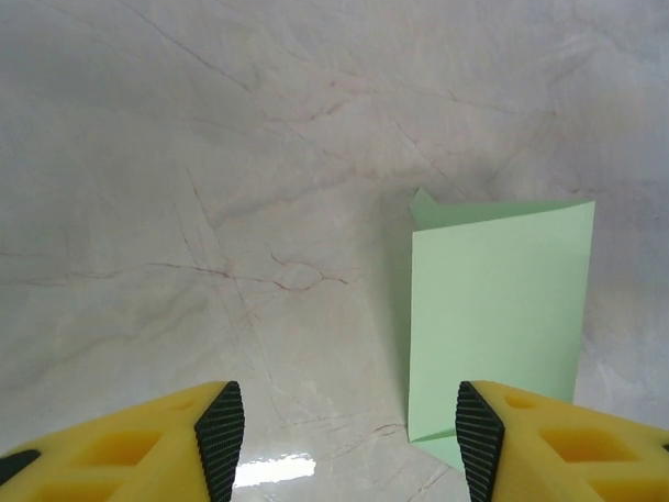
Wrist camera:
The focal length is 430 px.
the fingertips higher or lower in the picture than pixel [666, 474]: higher
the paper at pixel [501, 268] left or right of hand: right
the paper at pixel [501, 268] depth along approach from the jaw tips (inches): 3.6
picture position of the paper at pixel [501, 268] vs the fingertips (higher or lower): higher
